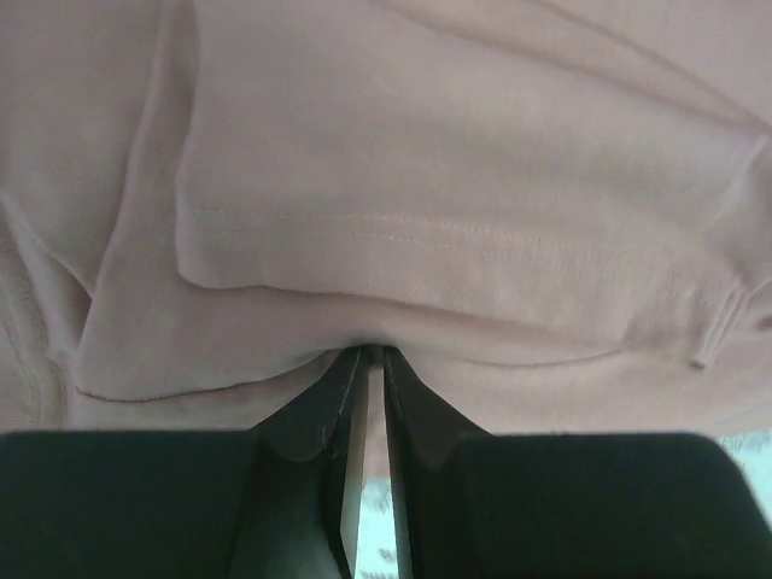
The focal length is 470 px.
With respect to the fingers, the cloth located at (510,192) is located on the right.
The along-axis distance from the fingertips to the cloth located at (510,192) works out to 3 cm.
